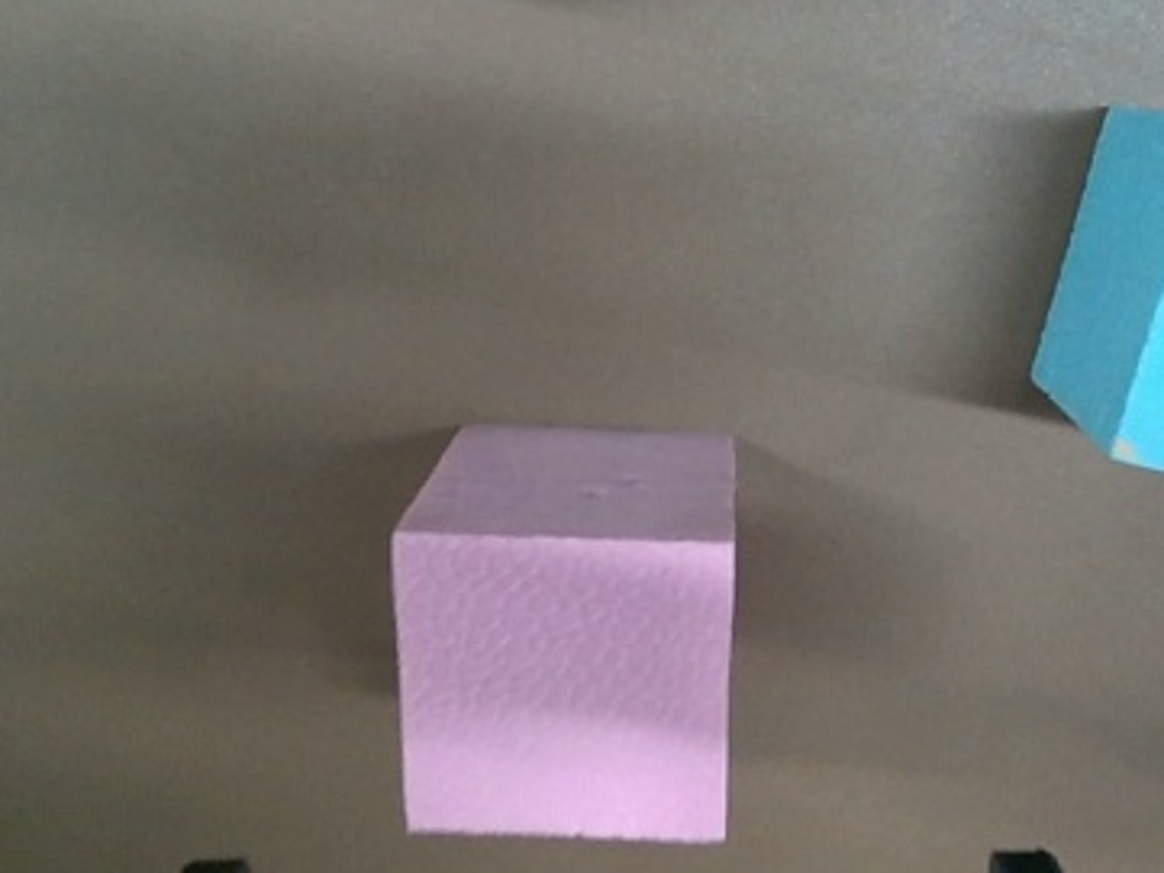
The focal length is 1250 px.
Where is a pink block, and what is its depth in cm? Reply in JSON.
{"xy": [565, 633], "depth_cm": 21.0}
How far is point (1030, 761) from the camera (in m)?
0.287
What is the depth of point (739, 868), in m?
0.297
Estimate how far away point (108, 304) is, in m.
0.264
